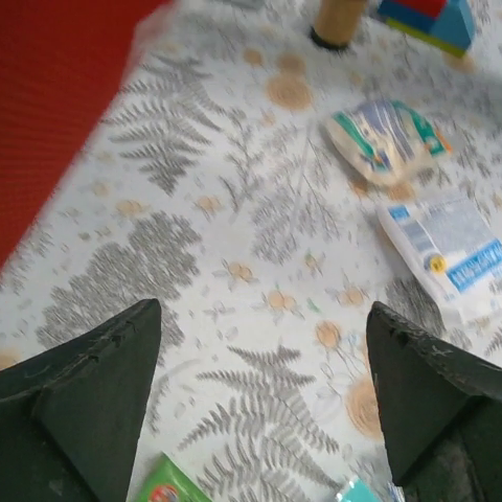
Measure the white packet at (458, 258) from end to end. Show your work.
True size ≈ 10.3 cm
Opposite edges: (421, 200), (493, 312)
Size in the image = sqrt((493 - 421)^2 + (312 - 200)^2) = 133 px
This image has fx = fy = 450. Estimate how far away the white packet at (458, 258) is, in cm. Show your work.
Distance from the camera = focal length * true size / size in the image = 450 * 10.3 / 133 = 34.8 cm
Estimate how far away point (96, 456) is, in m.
0.095
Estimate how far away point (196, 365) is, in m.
0.292
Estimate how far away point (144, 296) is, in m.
0.307
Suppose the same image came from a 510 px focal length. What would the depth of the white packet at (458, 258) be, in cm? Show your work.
Distance from the camera = focal length * true size / size in the image = 510 * 10.3 / 133 = 39.5 cm
